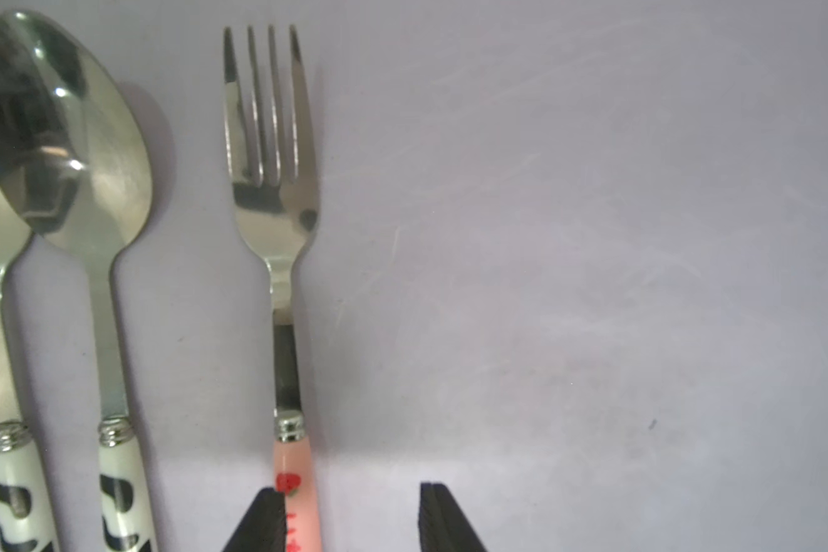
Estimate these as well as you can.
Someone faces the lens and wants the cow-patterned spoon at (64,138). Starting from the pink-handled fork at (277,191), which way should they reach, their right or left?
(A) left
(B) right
B
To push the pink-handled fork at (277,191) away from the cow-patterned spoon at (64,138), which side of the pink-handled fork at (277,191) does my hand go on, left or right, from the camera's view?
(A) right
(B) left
B
